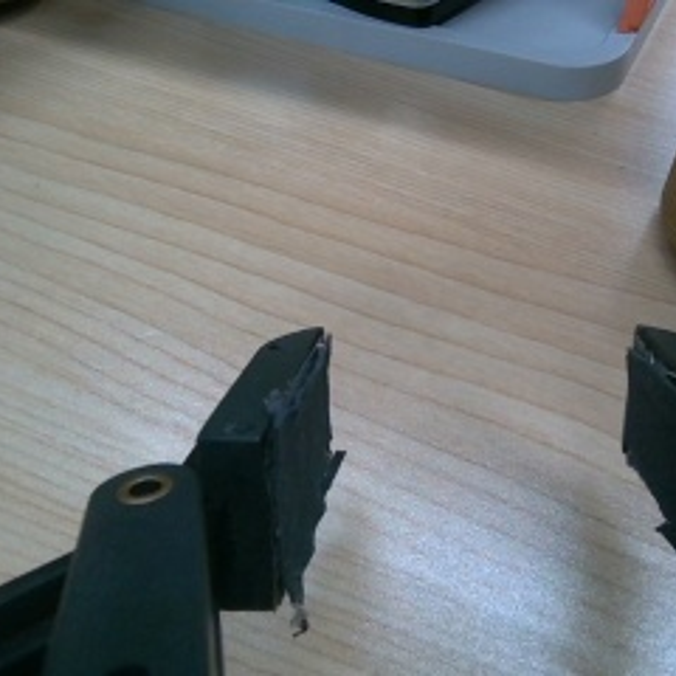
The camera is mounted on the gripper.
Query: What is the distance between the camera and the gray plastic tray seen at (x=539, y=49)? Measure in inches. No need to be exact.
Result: Approx. 8 inches
